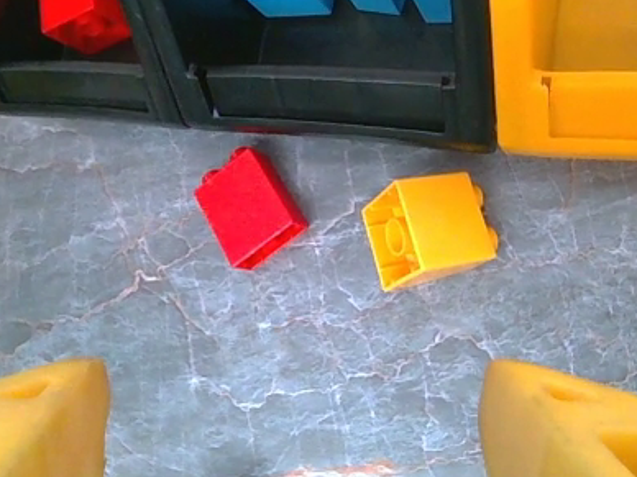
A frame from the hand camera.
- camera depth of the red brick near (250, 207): 10.0 inches
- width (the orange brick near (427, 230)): 1.7 inches
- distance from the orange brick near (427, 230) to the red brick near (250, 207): 3.0 inches
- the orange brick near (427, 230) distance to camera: 8.3 inches
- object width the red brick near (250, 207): 1.4 inches
